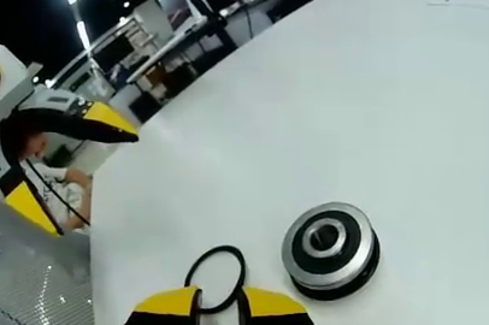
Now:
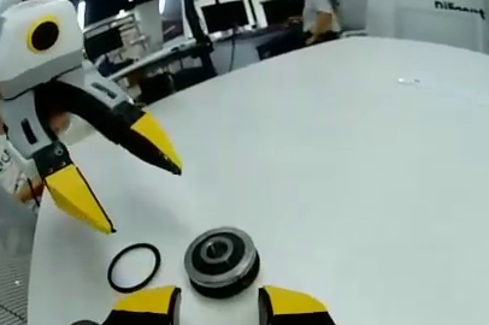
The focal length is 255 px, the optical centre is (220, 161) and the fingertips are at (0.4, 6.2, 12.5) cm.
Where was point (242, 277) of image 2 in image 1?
[363, 268]
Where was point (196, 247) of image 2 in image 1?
[295, 238]
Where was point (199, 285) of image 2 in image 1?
[305, 287]
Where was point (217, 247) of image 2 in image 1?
[323, 234]
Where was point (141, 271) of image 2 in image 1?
[225, 279]
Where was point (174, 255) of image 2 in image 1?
[258, 255]
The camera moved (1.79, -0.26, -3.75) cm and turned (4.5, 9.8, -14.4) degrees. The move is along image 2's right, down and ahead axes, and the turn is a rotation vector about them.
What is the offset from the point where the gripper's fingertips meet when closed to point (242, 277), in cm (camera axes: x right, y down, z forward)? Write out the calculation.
In image 1: (363, 268)
Lens distortion: too large to triangulate
Estimated depth ≈ 12.6 cm
Right of the camera ≈ 1.2 cm
Down from the camera ≈ 6.2 cm
Offset = (right, down, depth) − fingertips = (1.2, 6.2, 12.6) − (0.4, 6.2, 12.5) = (0.8, 0.0, 0.1) cm
If I closed now, would that point be between the fingertips? yes
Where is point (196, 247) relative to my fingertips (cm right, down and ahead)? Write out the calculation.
In image 1: (295, 238)
Lens distortion: small
With the camera's turn undone = (295, 238) rotated by (-4.5, -9.8, 14.4) degrees = (228, 269)
Parallax in x = 228 − 196 = 32 px
Pixels from centre = 228 − 220 = 8 px
Depth = (focal length × move right − pixels from centre × move ahead) ÷ parallax = (255 × 1.79 − 8 × (-3.75)) ÷ 32 = (456.45 − (-30)) ÷ 32 = 486.45 ÷ 32 = 15.2 cm
Right of the camera ≈ -1.4 cm
Down from the camera ≈ 5.3 cm
Offset = (right, down, depth) − fingertips = (-1.4, 5.3, 15.2) − (0.4, 6.2, 12.5) = (-1.8, -0.9, 2.7) cm
If I closed now, would that point be between the fingertips? no
